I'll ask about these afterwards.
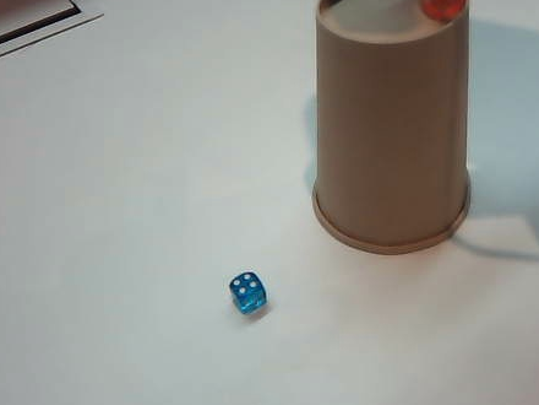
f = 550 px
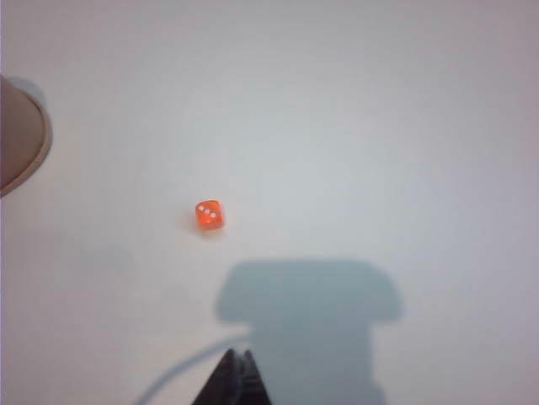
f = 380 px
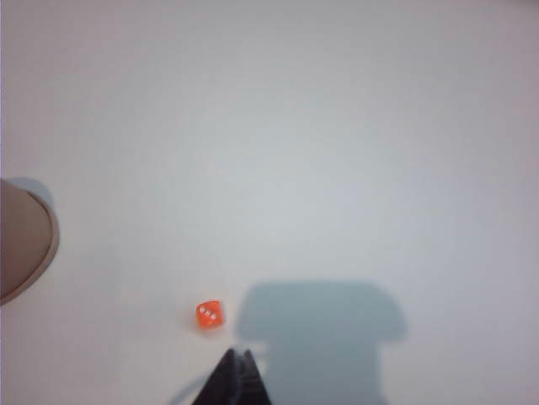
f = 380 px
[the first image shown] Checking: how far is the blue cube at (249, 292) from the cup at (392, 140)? 81 millimeters.
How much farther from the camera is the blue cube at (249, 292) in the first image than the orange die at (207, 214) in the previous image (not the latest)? 31 millimeters.
